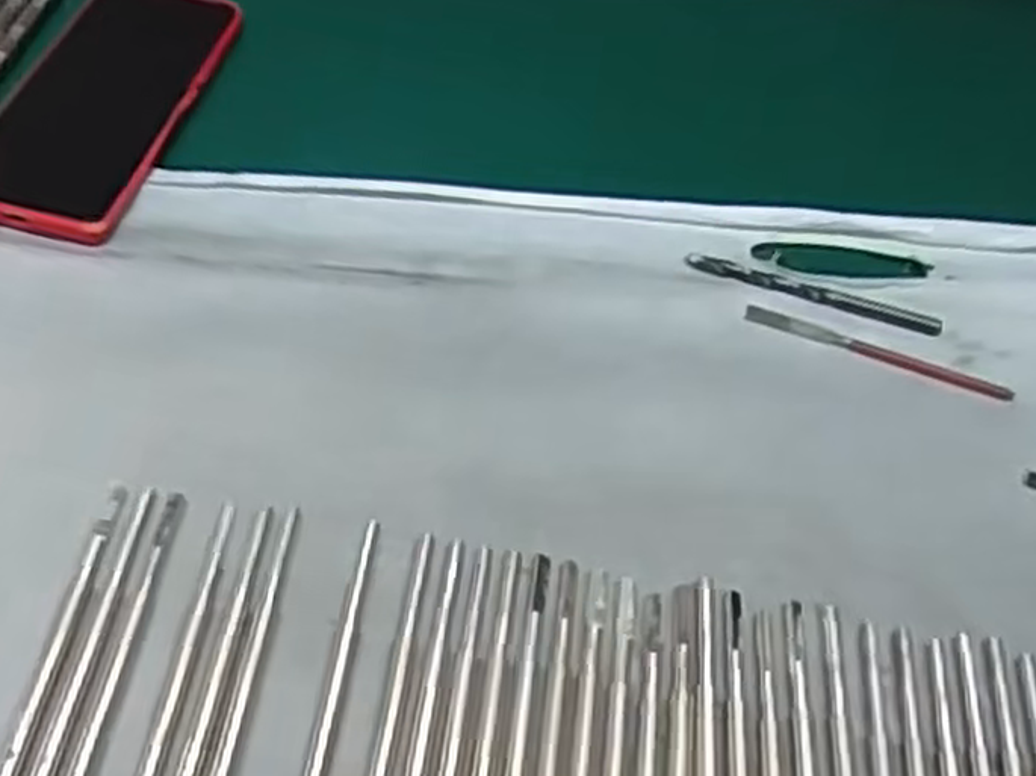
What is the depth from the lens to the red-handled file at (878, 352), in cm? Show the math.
Edge pixels: (745, 310), (1014, 397)
Physical size parallel to the image plane ≈ 11.6 cm
Apparent size = √((1014 - 745)² + (397 - 310)²) = 283 px
Focal length ≈ 1130 px
Distance = focal length × physical size / apparent size = 1130 × 11.6 / 283 = 46.3 cm
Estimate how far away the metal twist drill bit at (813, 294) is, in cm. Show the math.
Edge pixels: (685, 256), (943, 329)
Physical size parallel to the image plane ≈ 11.4 cm
Apparent size = √((943 - 685)² + (329 - 256)²) = 268 px
Distance = focal length × physical size / apparent size = 1130 × 11.4 / 268 = 48.1 cm
